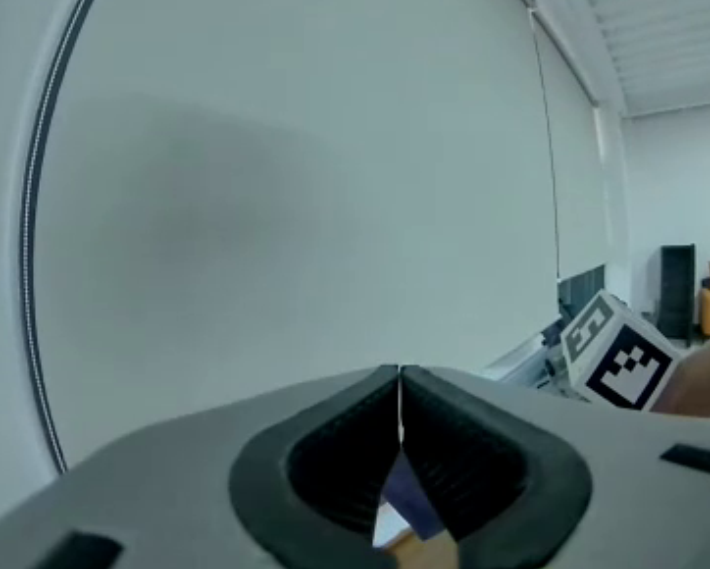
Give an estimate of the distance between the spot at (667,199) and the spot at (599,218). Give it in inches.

About 70.8 inches

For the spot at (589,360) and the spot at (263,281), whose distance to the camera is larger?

The spot at (263,281)

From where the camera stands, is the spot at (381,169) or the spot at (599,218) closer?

The spot at (381,169)

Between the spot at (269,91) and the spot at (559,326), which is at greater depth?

The spot at (559,326)

